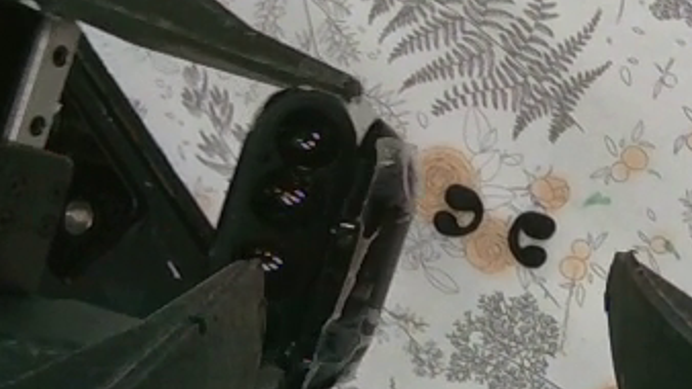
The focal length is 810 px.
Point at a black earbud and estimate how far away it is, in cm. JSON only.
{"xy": [457, 197], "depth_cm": 40.0}
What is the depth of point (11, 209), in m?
0.208
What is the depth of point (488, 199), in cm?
40.6
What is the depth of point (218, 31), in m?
0.180
